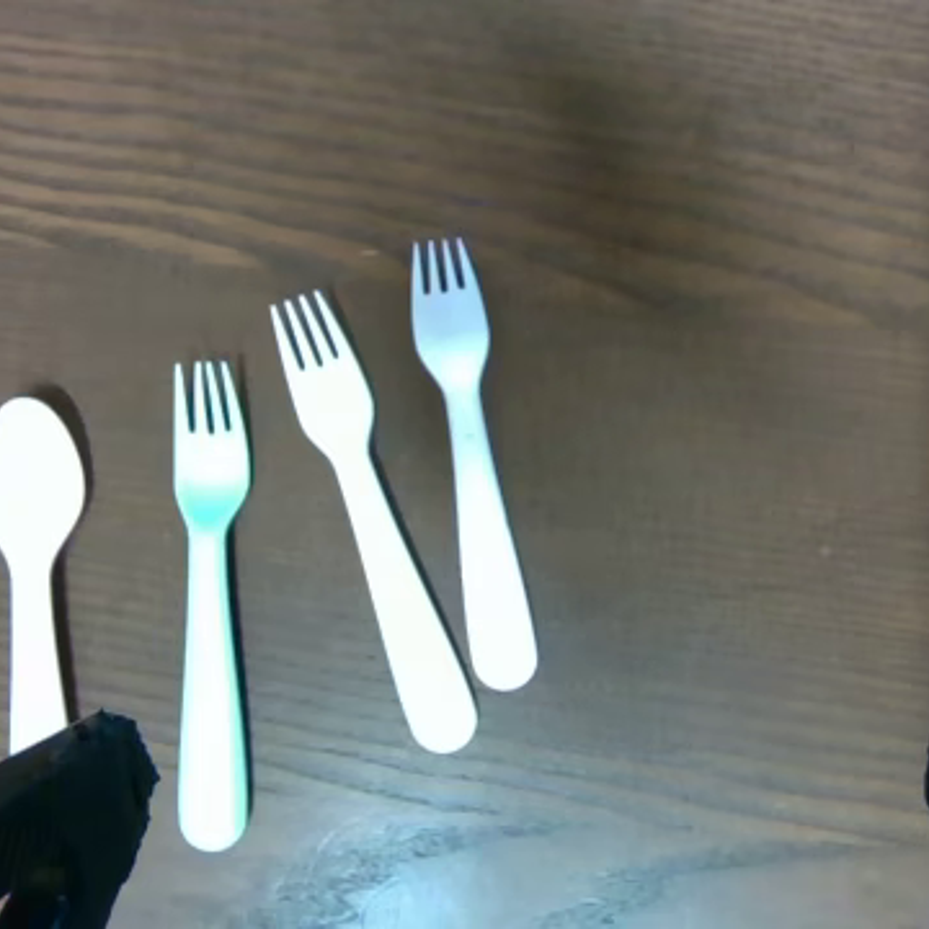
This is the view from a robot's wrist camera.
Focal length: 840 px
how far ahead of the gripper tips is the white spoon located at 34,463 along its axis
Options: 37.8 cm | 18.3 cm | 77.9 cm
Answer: 18.3 cm
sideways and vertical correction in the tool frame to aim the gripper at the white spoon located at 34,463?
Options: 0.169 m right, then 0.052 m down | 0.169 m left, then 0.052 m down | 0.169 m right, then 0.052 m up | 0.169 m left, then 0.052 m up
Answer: 0.169 m left, then 0.052 m down
